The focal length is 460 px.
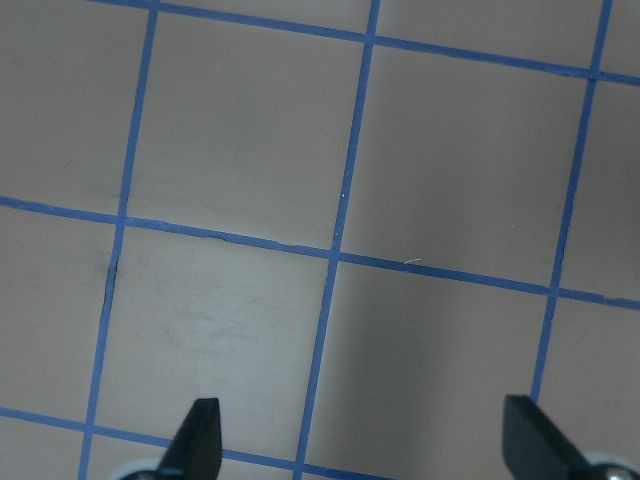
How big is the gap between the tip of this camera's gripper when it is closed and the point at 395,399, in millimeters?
376

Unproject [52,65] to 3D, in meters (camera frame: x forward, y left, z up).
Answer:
(0.515, 0.304, 0.194)

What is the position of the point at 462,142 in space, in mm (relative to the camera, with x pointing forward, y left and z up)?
(504, -150, 105)

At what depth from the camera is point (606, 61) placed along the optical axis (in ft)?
1.634

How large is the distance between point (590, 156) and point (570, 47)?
12.0 cm

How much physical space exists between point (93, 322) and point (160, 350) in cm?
8.2

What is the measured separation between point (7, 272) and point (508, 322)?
56.2 cm

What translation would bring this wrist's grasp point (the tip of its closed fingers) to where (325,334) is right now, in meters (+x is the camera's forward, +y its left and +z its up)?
(0.351, 0.011, -0.047)

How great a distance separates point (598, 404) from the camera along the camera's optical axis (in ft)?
1.655

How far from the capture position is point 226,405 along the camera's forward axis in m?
0.516

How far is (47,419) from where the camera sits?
0.523 meters

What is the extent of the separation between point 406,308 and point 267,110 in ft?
0.874

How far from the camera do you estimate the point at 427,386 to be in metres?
0.509

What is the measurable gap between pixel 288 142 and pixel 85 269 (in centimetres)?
26.8

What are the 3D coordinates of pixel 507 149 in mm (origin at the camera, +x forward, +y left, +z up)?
(503, -199, 97)

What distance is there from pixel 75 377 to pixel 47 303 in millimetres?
89

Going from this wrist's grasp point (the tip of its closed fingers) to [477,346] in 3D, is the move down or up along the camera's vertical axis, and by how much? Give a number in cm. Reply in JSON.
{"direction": "down", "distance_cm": 5.9}

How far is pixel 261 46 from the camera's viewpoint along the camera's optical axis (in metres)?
0.509

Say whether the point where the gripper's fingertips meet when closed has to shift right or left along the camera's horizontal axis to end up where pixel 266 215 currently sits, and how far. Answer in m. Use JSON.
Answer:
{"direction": "left", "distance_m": 0.076}

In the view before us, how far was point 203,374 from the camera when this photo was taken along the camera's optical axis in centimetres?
51.6

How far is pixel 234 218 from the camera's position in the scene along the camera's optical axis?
1.682 feet

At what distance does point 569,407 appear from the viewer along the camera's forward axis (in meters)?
0.505
